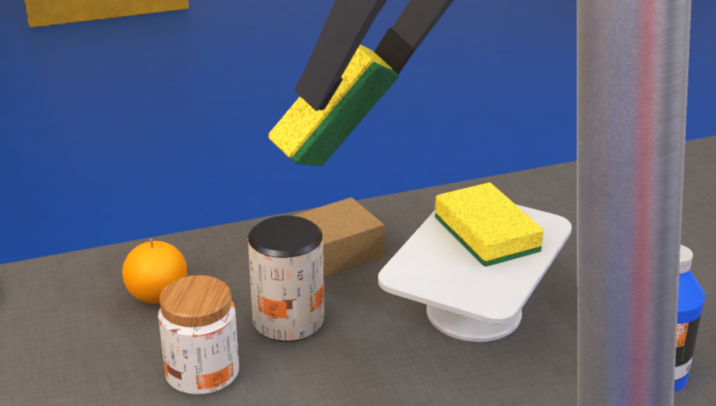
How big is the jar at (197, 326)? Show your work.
Real size ≈ 11.1 cm
Opposite edges: (193, 275), (204, 393)
Size in pixels = sqrt((204 - 193)^2 + (393 - 275)^2) = 119 px
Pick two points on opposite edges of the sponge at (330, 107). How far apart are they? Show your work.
Real size ≈ 9.8 cm
Opposite edges: (289, 156), (376, 54)
Size in pixels = sqrt((376 - 289)^2 + (156 - 54)^2) = 134 px
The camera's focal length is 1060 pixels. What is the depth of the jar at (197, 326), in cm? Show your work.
Distance from the camera = focal length * real size / size in pixels = 1060 * 11.1 / 119 = 98.9 cm
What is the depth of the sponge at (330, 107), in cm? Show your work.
Distance from the camera = focal length * real size / size in pixels = 1060 * 9.8 / 134 = 77.5 cm
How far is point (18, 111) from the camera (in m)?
2.963
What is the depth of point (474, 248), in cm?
105.3
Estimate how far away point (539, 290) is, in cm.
115.1
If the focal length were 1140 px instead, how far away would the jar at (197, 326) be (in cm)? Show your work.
Distance from the camera = focal length * real size / size in pixels = 1140 * 11.1 / 119 = 106.3 cm
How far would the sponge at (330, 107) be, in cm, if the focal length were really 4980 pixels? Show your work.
Distance from the camera = focal length * real size / size in pixels = 4980 * 9.8 / 134 = 364.2 cm
